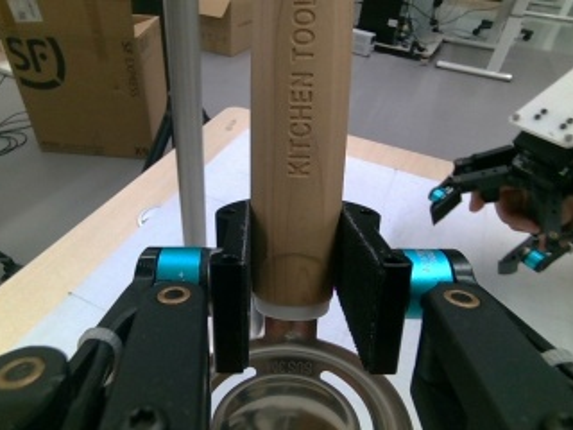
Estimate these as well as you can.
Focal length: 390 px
the handle at (298, 135) z-depth: 0.08 m
the spot at pixel (81, 20) camera range: 1.30 m
the spot at pixel (301, 316) to the handle at (298, 135) dist: 0.04 m
